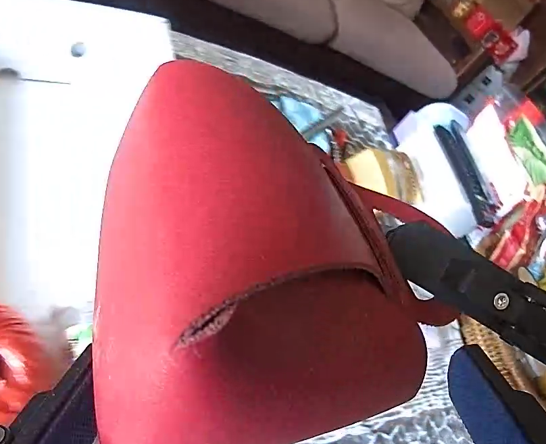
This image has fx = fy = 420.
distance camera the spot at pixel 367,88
Close to 1353 mm.
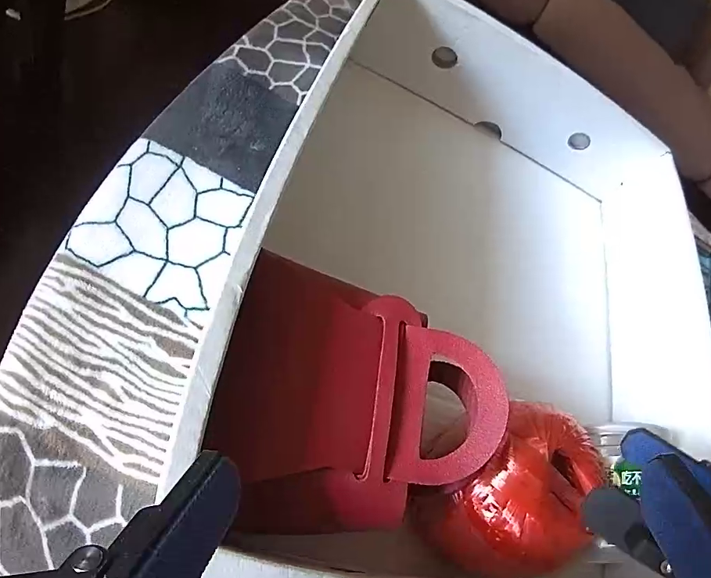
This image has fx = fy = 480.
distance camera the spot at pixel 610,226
Close to 426 mm.
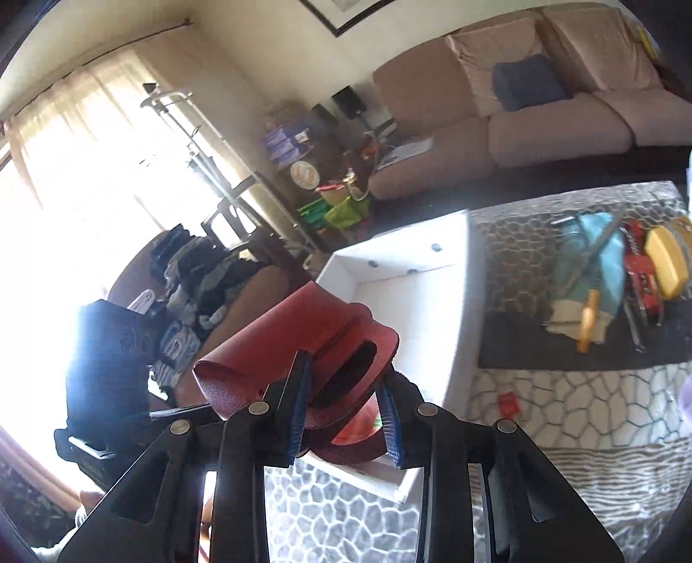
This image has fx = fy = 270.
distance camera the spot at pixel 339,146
Close to 1785 mm.
